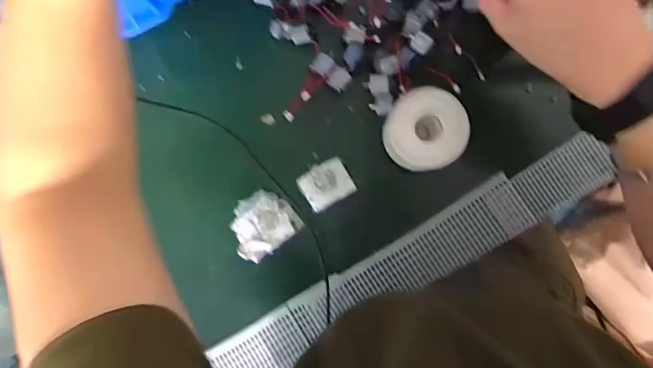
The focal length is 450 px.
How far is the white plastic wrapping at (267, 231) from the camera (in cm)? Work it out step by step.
Edges: (237, 253), (294, 210)
Real size ≈ 6.9 cm
Size in pixels = √((294 - 237)² + (253 - 210)²) = 71 px
Depth = focal length · real size / size in pixels = 450 · 6.9 / 71 = 43.7 cm
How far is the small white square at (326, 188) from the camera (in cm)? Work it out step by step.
Edges: (304, 196), (347, 171)
Real size ≈ 4.8 cm
Size in pixels = √((347 - 304)² + (196 - 171)²) = 50 px
Depth = focal length · real size / size in pixels = 450 · 4.8 / 50 = 43.2 cm
